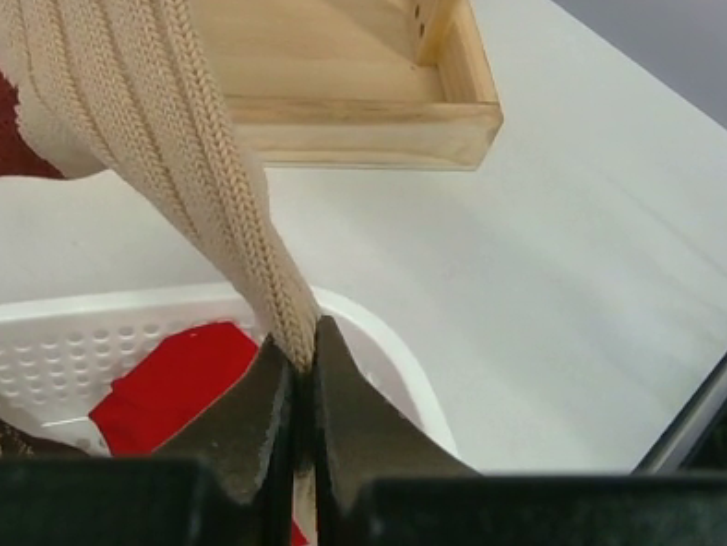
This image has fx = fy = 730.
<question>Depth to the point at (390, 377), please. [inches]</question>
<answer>Approx. 13.3 in</answer>
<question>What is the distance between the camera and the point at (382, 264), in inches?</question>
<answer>Approx. 18.2 in</answer>
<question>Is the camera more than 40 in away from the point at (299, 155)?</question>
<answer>No</answer>
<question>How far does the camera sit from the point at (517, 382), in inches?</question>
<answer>Approx. 17.4 in</answer>
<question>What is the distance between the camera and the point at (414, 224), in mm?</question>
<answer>Approx. 484 mm</answer>
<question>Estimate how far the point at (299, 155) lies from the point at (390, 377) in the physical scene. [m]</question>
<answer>Approx. 0.196 m</answer>
